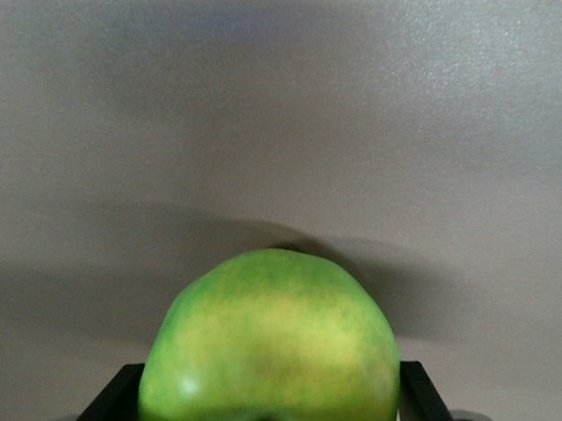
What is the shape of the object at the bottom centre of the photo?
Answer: It is roughly round, with a slightly narrower top.
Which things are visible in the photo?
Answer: A green apple, black gripper fingers and a grey surface
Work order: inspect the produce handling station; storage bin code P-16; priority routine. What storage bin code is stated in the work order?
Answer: P-16
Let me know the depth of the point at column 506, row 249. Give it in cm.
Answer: 15.4 centimeters.
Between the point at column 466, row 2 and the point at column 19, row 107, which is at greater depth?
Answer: The point at column 19, row 107.
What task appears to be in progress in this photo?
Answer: Grasping or holding an object
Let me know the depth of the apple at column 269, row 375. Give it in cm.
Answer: 10.7 centimeters.
